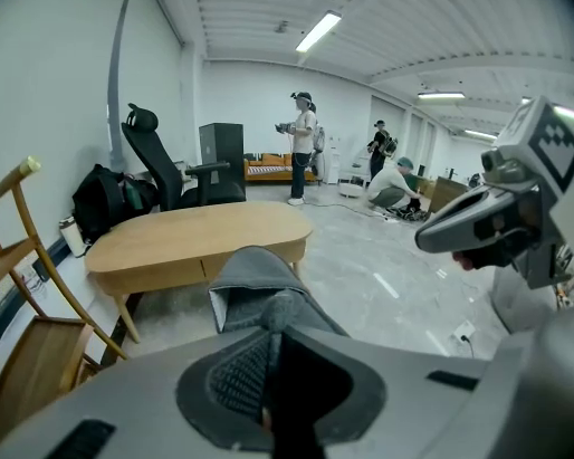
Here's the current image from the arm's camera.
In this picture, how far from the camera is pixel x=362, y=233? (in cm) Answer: It's about 176.2 cm away.
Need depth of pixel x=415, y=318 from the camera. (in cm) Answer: Around 79.2 cm.
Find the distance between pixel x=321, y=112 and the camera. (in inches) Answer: Roughly 140.0 in from the viewpoint.
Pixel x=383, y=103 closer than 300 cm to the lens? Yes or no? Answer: no
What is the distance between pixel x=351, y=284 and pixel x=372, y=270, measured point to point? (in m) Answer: 0.269 m
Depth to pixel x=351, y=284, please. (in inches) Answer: Close to 41.3 in.
